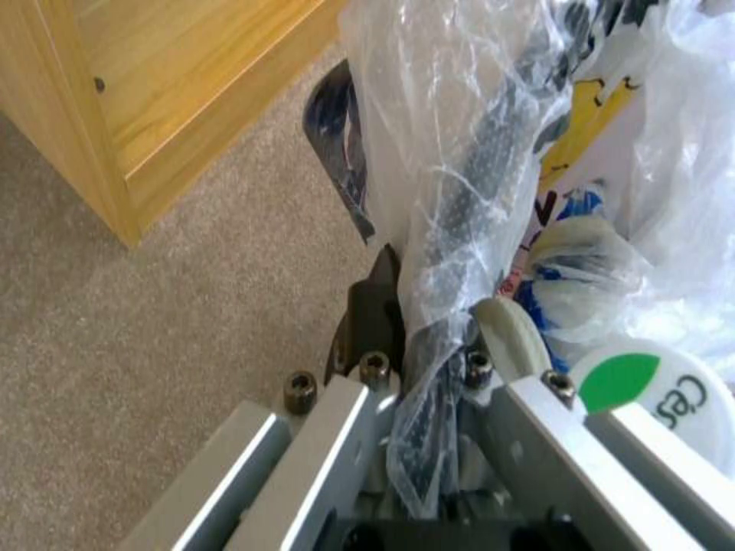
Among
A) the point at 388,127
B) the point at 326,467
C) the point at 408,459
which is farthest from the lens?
the point at 388,127

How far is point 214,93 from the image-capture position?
0.380 meters

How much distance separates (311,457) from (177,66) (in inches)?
15.68

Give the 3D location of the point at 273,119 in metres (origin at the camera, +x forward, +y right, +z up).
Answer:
(0.503, -0.125, 0.162)

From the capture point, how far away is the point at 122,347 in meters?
0.371

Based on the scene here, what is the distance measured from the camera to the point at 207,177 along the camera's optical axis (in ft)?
1.473

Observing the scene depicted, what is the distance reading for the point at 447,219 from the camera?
0.103 m

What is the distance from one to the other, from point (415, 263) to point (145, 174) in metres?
0.337

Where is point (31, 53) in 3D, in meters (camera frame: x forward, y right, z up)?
(0.246, -0.223, 0.112)

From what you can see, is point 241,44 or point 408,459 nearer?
point 408,459

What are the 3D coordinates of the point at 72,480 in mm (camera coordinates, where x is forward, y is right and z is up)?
(330, -263, -136)

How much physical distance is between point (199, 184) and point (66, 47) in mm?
224

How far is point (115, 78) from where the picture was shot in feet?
1.149

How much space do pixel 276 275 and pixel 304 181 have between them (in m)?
0.107

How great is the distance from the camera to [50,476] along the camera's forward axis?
0.326 m

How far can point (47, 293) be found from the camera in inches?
14.22

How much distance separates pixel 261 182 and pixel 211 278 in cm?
11.3

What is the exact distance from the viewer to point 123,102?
345 millimetres

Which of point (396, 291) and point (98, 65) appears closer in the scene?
point (396, 291)

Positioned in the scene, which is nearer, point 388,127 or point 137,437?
point 388,127

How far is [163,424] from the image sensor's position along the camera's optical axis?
36.6cm

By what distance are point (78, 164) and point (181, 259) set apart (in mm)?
117

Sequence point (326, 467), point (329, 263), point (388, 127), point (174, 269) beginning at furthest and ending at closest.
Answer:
1. point (329, 263)
2. point (174, 269)
3. point (388, 127)
4. point (326, 467)
